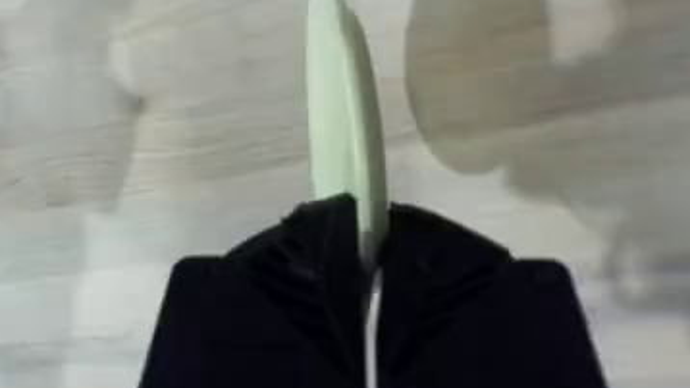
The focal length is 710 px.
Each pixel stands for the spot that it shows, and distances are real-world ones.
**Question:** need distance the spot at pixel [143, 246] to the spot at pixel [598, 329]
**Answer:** Estimated: 27.5 cm.

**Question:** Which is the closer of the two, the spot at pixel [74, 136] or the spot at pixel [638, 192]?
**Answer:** the spot at pixel [638, 192]

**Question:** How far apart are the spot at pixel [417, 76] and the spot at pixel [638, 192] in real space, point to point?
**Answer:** 12.5 cm

